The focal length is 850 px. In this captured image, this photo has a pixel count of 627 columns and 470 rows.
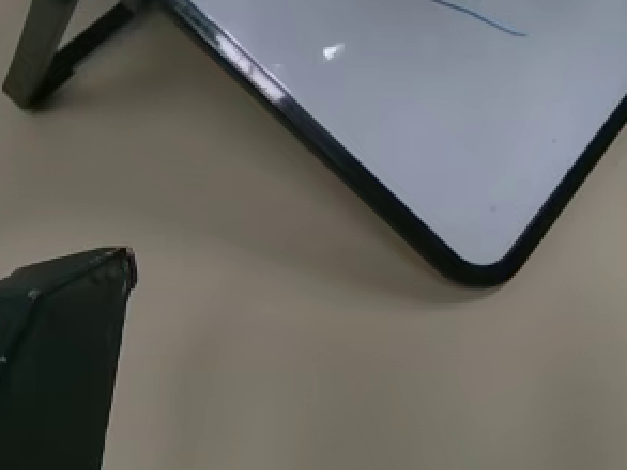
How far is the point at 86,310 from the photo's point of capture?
0.286ft

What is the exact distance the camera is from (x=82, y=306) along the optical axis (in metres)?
0.085

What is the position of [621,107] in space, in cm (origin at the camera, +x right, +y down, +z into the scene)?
(7.7, -3.2, 20.9)

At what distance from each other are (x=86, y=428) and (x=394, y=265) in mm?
131

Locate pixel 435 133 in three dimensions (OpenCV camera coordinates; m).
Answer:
(0.028, -0.023, 0.193)

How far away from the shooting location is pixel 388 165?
187 mm

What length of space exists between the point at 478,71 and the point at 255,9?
0.180ft

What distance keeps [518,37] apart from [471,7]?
1.4cm

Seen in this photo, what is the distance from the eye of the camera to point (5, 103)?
0.824 ft

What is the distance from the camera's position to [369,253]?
21.2cm

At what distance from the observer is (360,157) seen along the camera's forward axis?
0.186 m

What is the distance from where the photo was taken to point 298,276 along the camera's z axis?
0.687 feet

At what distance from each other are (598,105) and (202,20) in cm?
9.8

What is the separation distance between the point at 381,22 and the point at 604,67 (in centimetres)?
5.9

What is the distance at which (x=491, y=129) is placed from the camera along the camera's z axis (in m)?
0.197

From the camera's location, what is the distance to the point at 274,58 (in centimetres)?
18.7

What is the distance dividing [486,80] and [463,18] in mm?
17

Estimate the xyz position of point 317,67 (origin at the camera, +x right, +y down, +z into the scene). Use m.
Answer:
(0.001, -0.038, 0.189)
